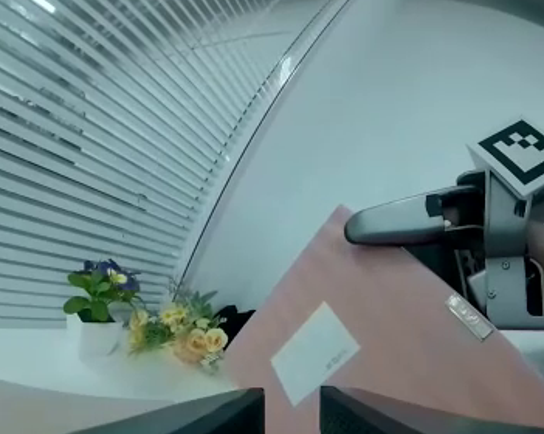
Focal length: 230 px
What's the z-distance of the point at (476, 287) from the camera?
Approximately 4.9 inches
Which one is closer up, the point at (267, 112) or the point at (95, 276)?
The point at (95, 276)
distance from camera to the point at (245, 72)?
Approximately 20.9 inches
